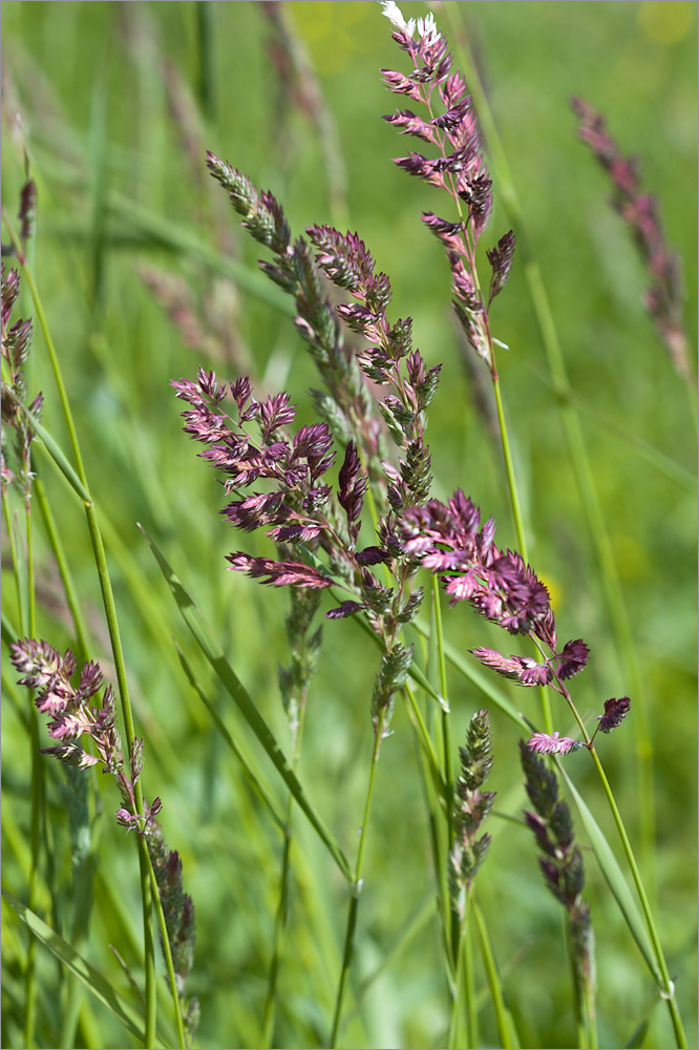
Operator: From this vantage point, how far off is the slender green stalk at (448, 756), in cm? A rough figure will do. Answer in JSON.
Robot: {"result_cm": 25}
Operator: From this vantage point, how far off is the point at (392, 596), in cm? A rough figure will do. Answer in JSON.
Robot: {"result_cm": 22}
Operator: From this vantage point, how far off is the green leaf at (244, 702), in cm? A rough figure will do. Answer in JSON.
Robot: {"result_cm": 25}
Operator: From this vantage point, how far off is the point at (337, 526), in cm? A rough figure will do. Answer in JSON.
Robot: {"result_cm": 23}
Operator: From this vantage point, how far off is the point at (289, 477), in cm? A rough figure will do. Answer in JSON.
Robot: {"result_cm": 21}
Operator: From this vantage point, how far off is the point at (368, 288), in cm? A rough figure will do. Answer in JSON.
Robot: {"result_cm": 22}
